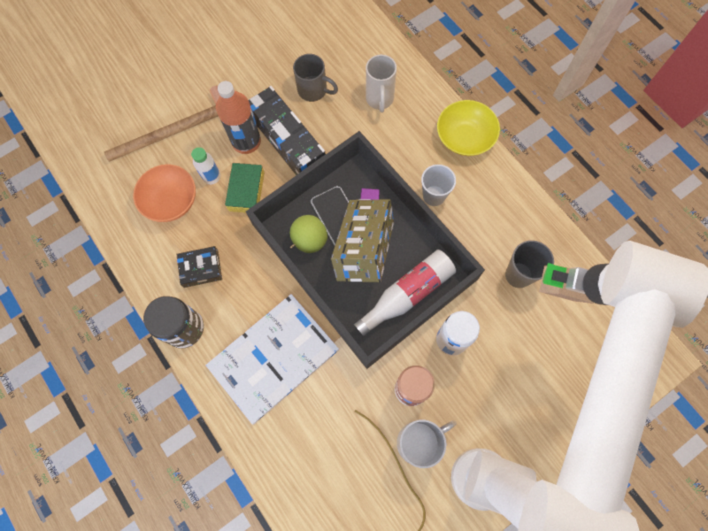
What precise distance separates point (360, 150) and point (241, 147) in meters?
0.266

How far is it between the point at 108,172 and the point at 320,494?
839mm

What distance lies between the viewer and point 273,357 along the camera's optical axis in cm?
112.7

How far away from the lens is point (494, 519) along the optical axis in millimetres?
1051

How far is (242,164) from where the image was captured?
123.6cm

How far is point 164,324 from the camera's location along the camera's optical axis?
104.4 cm

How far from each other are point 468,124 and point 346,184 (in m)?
0.316

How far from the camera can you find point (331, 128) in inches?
51.17

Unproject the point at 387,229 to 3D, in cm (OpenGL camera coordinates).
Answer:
(6.6, 7.2, -112.6)

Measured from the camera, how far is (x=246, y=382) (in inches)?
43.85

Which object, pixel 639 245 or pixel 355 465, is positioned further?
pixel 355 465

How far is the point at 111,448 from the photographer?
2010mm

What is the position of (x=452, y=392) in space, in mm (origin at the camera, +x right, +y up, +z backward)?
(196, -252, -1120)

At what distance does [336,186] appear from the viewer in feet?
4.106

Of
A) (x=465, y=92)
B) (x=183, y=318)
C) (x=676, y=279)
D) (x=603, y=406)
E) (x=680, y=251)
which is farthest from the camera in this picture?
(x=465, y=92)

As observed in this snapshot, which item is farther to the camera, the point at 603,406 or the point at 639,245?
the point at 639,245

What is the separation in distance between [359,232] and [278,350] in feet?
0.948

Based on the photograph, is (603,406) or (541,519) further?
(603,406)

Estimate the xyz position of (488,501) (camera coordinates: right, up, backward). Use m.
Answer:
(0.209, -0.367, -0.877)

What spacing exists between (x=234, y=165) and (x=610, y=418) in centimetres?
91.7

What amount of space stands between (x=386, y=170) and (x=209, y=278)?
0.434 metres

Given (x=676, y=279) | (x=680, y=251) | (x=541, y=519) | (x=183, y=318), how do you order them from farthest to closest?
(x=680, y=251) → (x=183, y=318) → (x=676, y=279) → (x=541, y=519)

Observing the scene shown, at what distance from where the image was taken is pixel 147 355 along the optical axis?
2.105 metres
